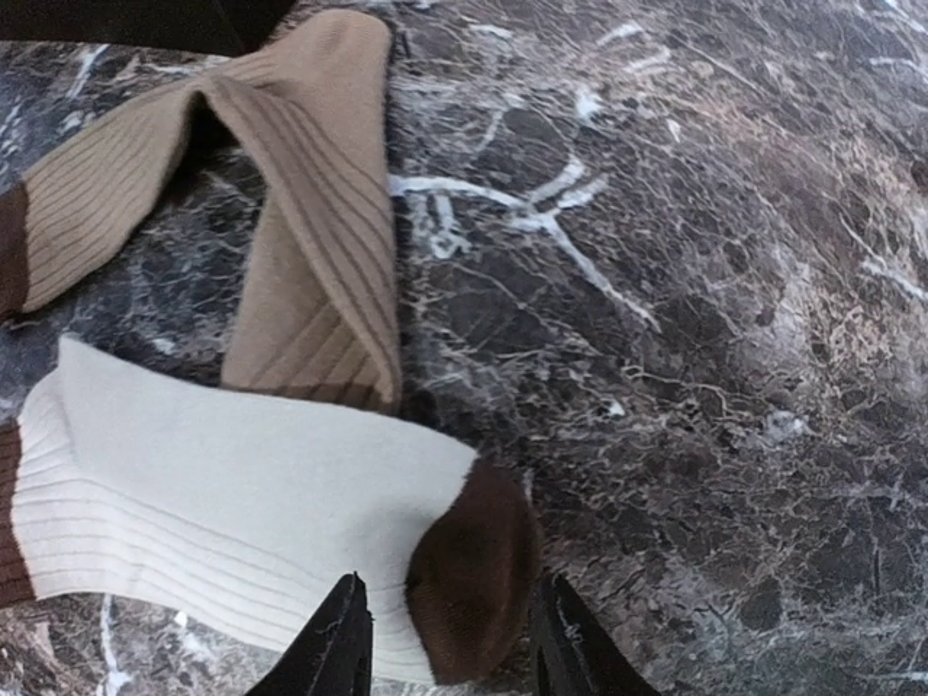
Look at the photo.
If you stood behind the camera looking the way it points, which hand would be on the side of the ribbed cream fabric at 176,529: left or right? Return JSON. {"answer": "left"}
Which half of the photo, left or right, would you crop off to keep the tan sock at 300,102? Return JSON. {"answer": "right"}
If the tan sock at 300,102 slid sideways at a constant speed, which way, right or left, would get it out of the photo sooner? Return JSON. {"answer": "left"}
